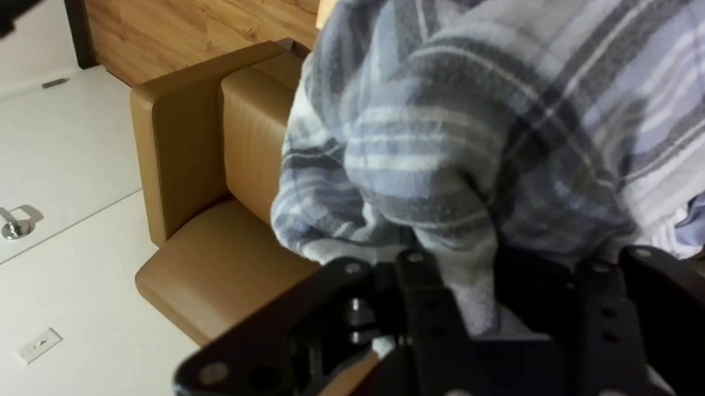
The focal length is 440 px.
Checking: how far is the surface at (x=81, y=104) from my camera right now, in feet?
7.8 ft

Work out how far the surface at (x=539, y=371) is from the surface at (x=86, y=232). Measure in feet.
6.5 ft

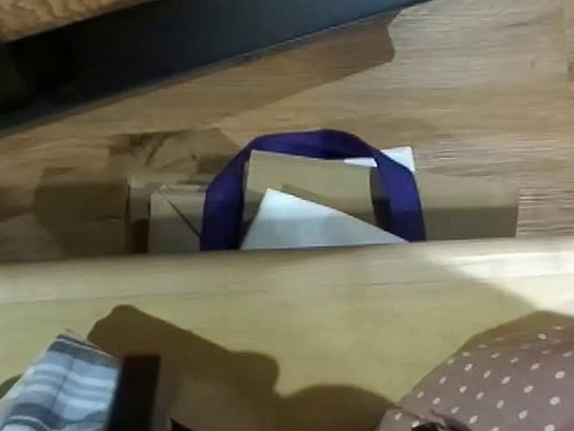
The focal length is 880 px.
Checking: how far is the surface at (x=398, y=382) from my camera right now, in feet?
1.8 ft

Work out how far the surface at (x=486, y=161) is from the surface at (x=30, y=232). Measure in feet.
1.8 ft

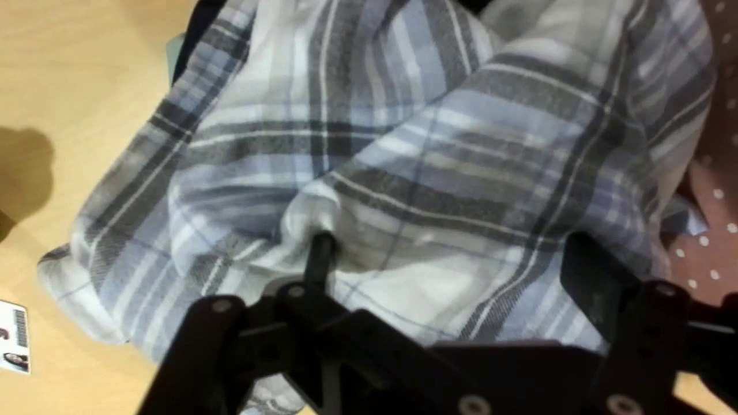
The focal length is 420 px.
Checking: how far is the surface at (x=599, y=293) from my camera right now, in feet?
0.4 ft

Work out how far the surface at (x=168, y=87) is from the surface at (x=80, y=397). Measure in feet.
1.1 ft

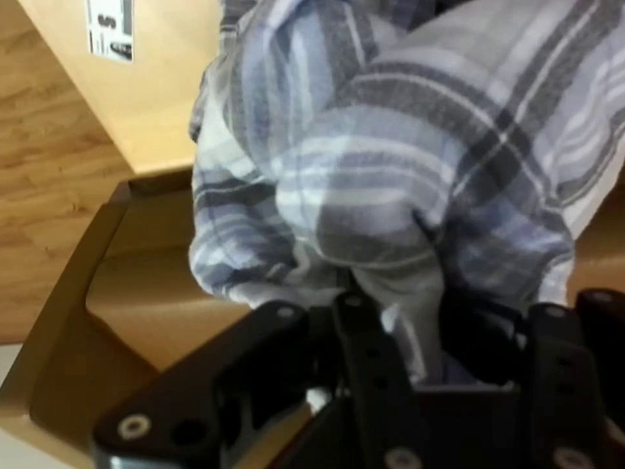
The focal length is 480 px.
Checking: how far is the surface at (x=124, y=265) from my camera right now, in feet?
3.5 ft

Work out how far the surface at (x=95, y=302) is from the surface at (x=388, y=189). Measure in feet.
3.5 ft

